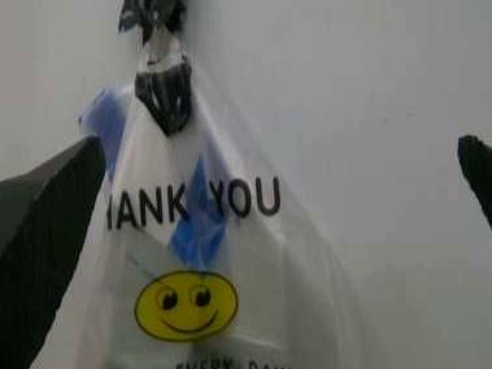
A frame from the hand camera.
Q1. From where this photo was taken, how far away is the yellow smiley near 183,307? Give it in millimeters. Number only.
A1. 443

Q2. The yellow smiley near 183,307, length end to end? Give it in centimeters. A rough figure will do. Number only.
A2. 11

